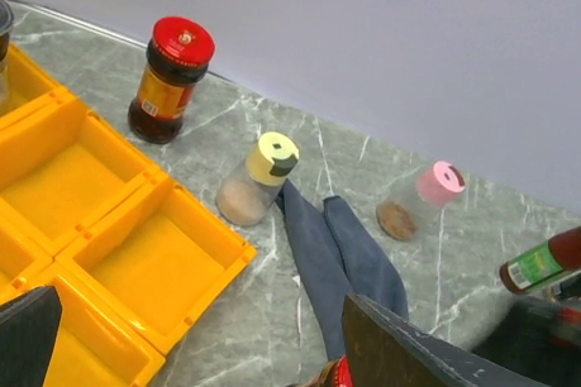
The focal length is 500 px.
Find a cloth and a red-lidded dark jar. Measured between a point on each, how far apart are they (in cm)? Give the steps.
Cloth: pixel (341, 259), depth ≈ 59.7 cm
Red-lidded dark jar: pixel (180, 49), depth ≈ 49.1 cm
Difference in the image plane ≈ 28.2 cm
Depth difference = 59.7 − 49.1 = 10.6 cm
Straight-line distance = √(difference in the image plane² + depth difference²) = √(28.2² + 10.6²) = 30.1 cm
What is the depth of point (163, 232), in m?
0.536
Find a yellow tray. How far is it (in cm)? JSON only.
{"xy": [57, 170], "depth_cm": 52.6}
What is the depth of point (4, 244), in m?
0.410
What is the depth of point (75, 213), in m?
0.507
